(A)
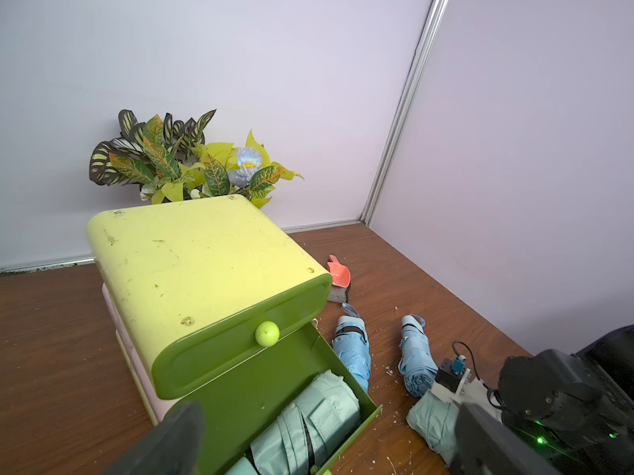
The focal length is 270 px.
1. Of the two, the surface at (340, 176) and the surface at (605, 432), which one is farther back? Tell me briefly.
The surface at (340, 176), by depth.
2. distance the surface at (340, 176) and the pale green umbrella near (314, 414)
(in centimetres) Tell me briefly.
Roughly 67.4 centimeters.
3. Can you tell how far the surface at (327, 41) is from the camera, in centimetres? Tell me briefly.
The camera is 62.2 centimeters from the surface at (327, 41).
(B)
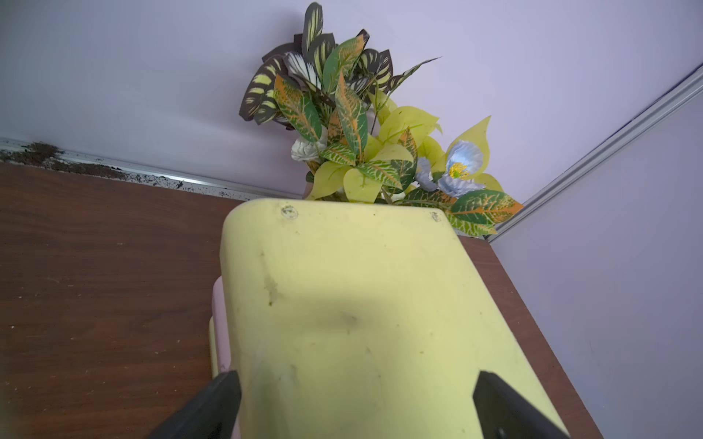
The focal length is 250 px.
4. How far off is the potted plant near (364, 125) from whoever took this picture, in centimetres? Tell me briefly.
Its depth is about 22.3 centimeters.
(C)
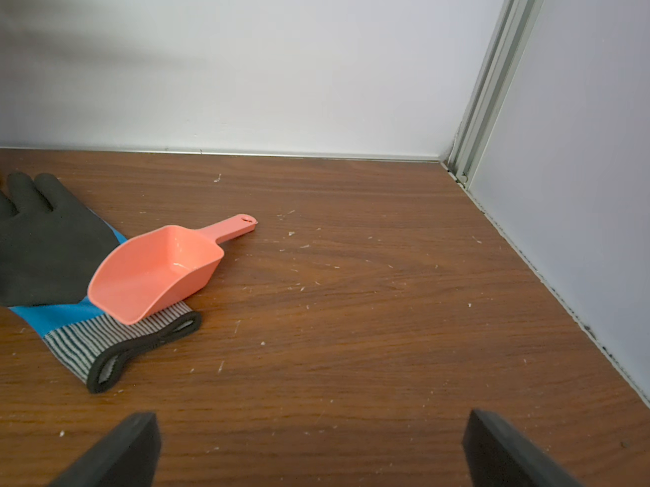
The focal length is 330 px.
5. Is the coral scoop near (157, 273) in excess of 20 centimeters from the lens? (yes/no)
yes
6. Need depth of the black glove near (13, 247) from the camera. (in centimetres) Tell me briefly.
Estimated at 24.5 centimeters.
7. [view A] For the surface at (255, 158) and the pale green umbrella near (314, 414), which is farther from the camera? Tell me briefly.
The surface at (255, 158) is more distant.
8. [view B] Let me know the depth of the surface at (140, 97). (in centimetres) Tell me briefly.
30.8 centimeters or so.
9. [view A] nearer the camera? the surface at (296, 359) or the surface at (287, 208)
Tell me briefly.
The surface at (296, 359) is nearer.
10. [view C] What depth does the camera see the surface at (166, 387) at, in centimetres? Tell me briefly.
19.9 centimeters.
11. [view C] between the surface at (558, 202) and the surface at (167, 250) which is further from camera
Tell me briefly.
Probably the surface at (558, 202).
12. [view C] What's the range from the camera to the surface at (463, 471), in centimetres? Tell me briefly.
Depth: 18.9 centimeters.
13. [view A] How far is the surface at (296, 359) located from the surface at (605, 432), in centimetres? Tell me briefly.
That's roughly 31.4 centimeters.
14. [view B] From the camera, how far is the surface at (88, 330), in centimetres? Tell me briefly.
It's 24.9 centimeters away.
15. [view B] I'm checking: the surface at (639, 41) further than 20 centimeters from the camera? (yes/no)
yes
